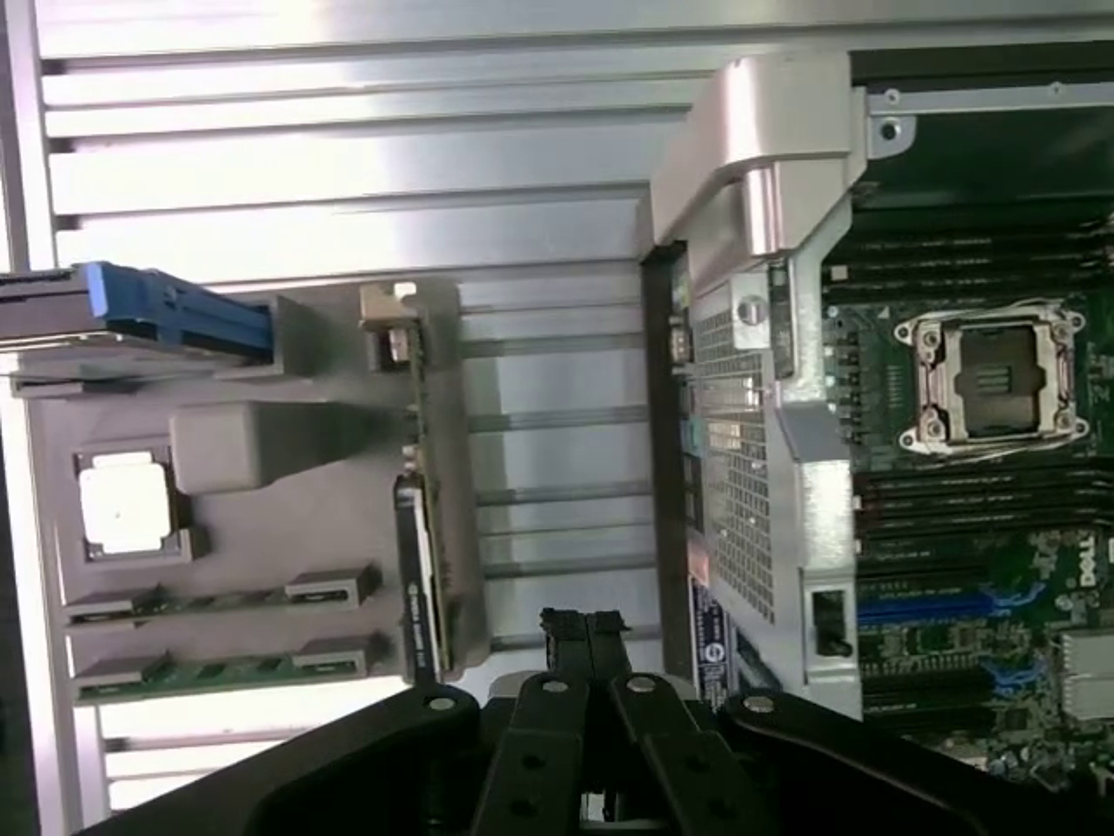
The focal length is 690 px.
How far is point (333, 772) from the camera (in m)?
0.08
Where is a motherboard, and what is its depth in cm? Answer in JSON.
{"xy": [973, 521], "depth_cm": 36.0}
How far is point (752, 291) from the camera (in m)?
0.22
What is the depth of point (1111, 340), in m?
0.36
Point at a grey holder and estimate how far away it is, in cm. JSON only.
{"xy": [263, 444], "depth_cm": 22.5}
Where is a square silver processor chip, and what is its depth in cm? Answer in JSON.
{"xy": [124, 507], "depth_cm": 34.0}
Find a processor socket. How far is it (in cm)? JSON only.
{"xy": [993, 375], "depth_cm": 35.6}
